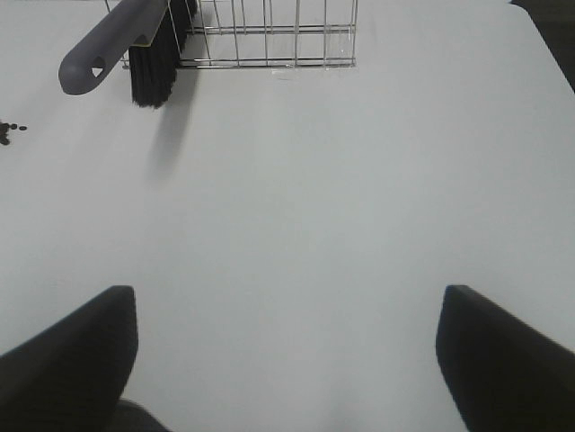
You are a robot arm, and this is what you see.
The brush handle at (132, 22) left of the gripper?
Yes
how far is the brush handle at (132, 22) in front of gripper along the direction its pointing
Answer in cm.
Close to 37.4 cm.
